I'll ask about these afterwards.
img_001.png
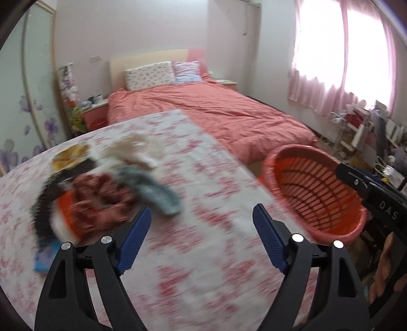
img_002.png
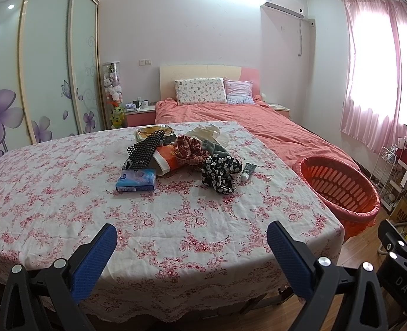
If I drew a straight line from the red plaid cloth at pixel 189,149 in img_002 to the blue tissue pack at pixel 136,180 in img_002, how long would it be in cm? 13.0 cm
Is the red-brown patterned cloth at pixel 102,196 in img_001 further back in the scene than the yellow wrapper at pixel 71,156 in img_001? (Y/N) N
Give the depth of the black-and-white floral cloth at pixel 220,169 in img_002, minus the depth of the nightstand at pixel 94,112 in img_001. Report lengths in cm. -129.1 cm
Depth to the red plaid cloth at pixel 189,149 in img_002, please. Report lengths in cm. 38.3 cm
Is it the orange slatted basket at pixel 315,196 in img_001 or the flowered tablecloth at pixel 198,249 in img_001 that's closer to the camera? the flowered tablecloth
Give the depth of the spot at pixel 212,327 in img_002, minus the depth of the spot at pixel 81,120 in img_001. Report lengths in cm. -108.2 cm
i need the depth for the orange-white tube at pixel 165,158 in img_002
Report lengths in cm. 35.4 cm
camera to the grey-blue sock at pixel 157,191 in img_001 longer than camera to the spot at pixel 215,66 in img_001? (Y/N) N
